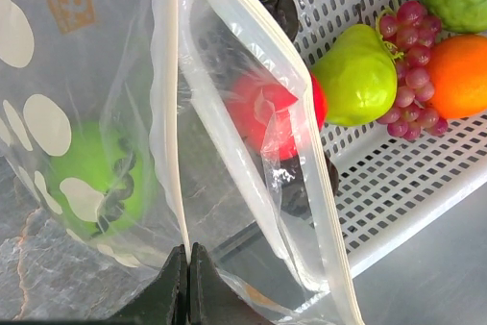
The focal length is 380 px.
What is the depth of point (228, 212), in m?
0.383
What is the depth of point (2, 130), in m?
0.289
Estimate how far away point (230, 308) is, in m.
0.089
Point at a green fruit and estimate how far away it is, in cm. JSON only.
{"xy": [355, 74], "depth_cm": 29.3}
